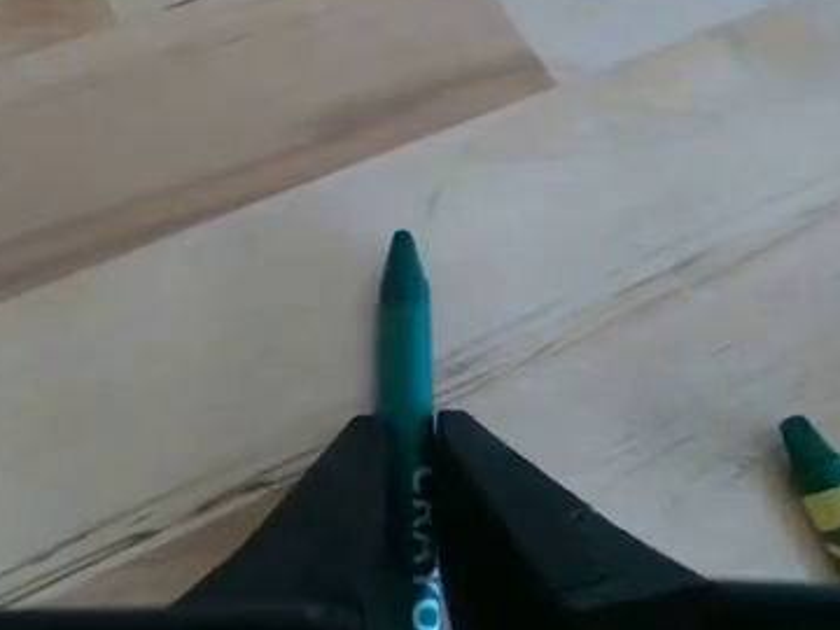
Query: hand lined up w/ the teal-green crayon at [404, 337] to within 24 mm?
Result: yes
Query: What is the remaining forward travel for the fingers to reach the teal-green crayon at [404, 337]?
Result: 12 mm
